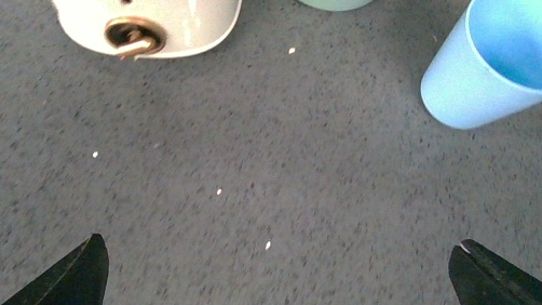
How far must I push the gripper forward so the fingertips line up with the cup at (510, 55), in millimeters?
approx. 222mm

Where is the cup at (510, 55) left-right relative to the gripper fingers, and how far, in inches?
right: 7.3in

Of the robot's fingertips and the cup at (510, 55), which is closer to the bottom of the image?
the robot's fingertips

